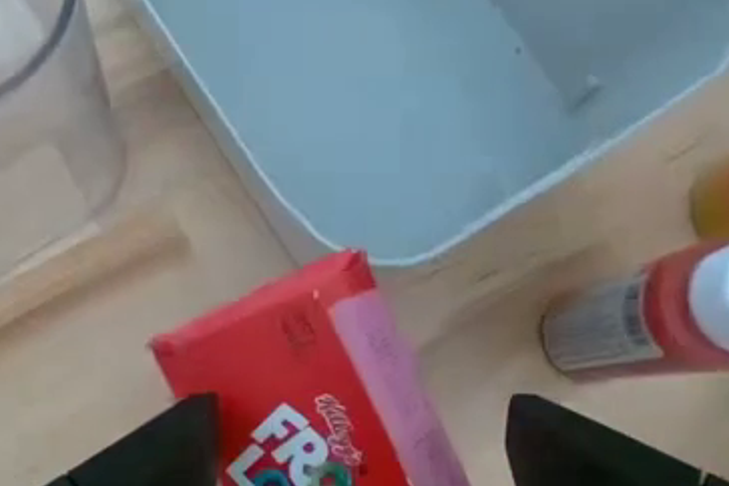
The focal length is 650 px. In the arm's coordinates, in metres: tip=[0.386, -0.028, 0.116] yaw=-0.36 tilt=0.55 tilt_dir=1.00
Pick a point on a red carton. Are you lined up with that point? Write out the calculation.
Red carton: pixel (346, 482)
Where the gripper would land: (368, 428)
Gap right in the image ≈ -0.004 m
Gap up in the image ≈ -0.009 m
Image right, in the arm's axes = (cos(yaw), sin(yaw)) = (cos(-0.36), sin(-0.36)) = (0.936, -0.352)
Image up, in the arm's axes = (-sin(yaw), cos(yaw)) = (0.352, 0.936)
Move = gap right × image right + gap up × image up = -0.004 × (0.936, -0.352) + (-0.009) × (0.352, 0.936) = (-0.007, -0.007) m
Goal = tip + move = (0.386, -0.028) + (-0.007, -0.007) = (0.379, -0.035) m
Length of the move = √((-0.007)² + (-0.007)²) = 0.010 m
Lined up (within 0.02 m)? 0.010 < 0.02, so yes
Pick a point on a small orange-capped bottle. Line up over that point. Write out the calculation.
Small orange-capped bottle: pixel (725, 306)
Where the gripper would land: (368, 428)
Gap right in the image ≈ 0.092 m
Gap up in the image ≈ 0.028 m
Image right, in the arm's axes = (cos(yaw), sin(yaw)) = (cos(-0.36), sin(-0.36)) = (0.936, -0.352)
Image up, in the arm's axes = (-sin(yaw), cos(yaw)) = (0.352, 0.936)
Move = gap right × image right + gap up × image up = 0.092 × (0.936, -0.352) + 0.028 × (0.352, 0.936) = (0.096, -0.006) m
Goal = tip + move = (0.386, -0.028) + (0.096, -0.006) = (0.482, -0.034) m
Length of the move = √(0.096² + (-0.006)²) = 0.096 m
Already lined up (within 0.02 m)? 0.096 ≥ 0.02, so no
